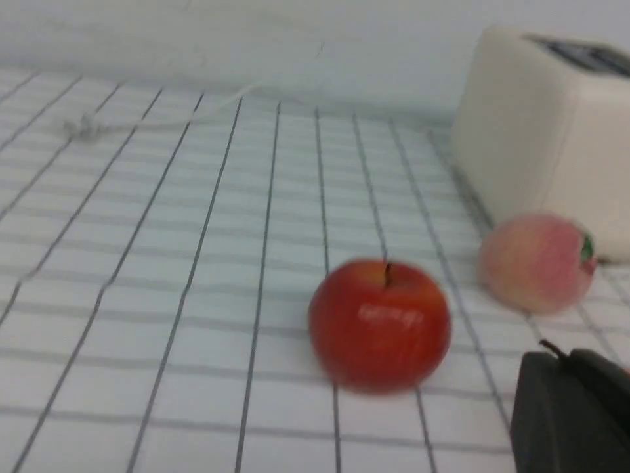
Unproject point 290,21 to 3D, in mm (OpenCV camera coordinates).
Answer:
(-29, -258, 716)

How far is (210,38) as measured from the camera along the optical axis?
2.384 ft

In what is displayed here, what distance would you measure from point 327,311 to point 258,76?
0.517 meters

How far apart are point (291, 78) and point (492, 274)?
44.2 cm

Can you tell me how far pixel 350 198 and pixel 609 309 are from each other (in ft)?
0.782

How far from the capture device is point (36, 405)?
0.287 m

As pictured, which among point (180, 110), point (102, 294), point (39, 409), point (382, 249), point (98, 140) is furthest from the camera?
point (180, 110)

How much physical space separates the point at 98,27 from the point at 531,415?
74.1cm

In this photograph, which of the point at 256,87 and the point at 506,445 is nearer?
the point at 506,445

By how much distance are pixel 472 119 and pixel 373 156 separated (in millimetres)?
129

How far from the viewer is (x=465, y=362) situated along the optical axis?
1.222 ft

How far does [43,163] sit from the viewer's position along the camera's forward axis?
515 millimetres

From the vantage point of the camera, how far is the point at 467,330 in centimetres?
40.2

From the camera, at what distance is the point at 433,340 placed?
11.84 inches

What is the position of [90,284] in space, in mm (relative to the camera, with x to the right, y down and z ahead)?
(-141, 30, 377)

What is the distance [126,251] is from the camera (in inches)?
16.50

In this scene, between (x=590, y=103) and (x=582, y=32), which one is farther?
(x=582, y=32)

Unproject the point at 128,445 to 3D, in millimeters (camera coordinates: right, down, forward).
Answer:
(-86, 96, 275)

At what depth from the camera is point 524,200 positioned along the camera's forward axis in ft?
1.483

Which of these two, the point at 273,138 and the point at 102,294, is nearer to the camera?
the point at 102,294

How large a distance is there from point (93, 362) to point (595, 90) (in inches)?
14.52

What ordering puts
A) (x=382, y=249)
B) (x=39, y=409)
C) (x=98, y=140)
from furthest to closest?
(x=98, y=140), (x=382, y=249), (x=39, y=409)

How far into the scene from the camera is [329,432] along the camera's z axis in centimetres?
30.3
